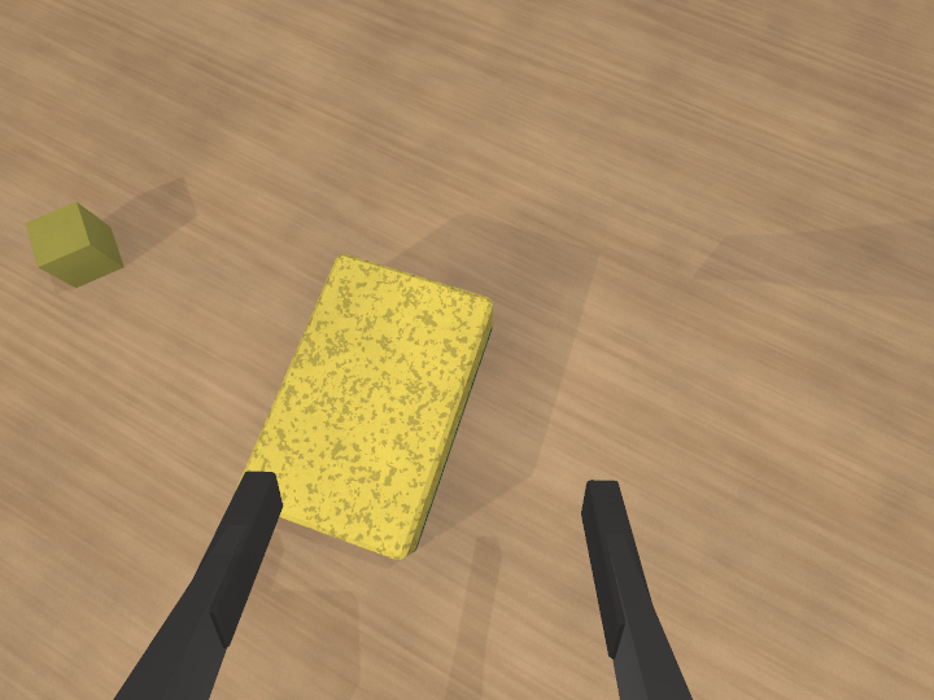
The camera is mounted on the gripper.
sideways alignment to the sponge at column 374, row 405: Left: 30 mm.
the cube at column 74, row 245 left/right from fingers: Left: 178 mm.
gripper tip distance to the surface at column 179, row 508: 163 mm.
